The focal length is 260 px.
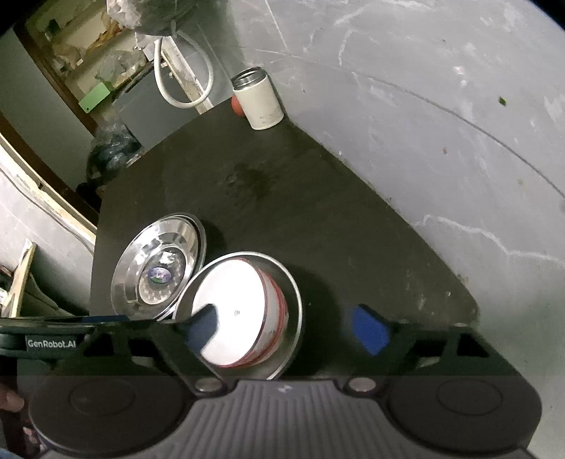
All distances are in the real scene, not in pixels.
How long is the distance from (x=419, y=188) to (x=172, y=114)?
4.076 feet

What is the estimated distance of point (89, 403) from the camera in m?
0.038

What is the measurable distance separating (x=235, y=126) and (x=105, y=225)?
1.197 feet

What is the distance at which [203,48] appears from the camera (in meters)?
0.605

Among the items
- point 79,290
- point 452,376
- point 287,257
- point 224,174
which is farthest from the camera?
point 79,290

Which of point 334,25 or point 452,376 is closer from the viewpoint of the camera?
point 452,376

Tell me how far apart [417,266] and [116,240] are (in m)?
0.505

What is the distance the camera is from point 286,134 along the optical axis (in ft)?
1.376

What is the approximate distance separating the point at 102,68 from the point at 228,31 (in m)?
1.724

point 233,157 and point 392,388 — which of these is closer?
point 392,388

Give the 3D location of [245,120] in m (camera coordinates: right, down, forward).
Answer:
(-0.085, -0.249, 0.502)

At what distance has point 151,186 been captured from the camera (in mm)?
496

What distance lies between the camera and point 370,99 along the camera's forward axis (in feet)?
0.643

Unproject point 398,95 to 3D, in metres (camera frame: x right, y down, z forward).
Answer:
(0.082, -0.106, 0.160)

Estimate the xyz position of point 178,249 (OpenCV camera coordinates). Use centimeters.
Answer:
(-14.7, 1.2, 33.7)

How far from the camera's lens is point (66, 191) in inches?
33.01

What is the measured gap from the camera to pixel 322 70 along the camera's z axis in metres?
0.234

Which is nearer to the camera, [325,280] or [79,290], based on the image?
[325,280]

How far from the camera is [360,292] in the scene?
237mm

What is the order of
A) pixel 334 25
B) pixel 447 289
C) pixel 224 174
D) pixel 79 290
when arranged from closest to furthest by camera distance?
pixel 334 25
pixel 447 289
pixel 224 174
pixel 79 290

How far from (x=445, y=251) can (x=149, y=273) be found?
1.198 ft

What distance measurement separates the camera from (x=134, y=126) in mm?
1031

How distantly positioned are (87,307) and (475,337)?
1604 millimetres
